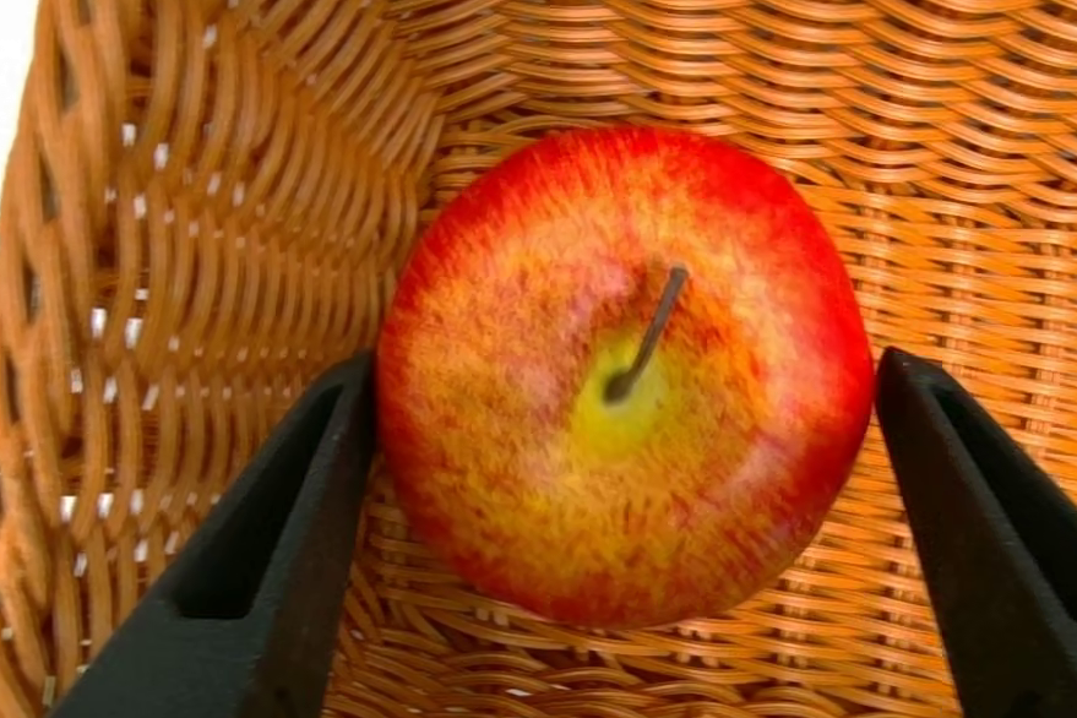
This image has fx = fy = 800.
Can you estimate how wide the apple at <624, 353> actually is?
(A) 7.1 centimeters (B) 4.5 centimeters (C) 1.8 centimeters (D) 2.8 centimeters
A
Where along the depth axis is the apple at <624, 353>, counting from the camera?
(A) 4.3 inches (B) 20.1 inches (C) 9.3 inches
A
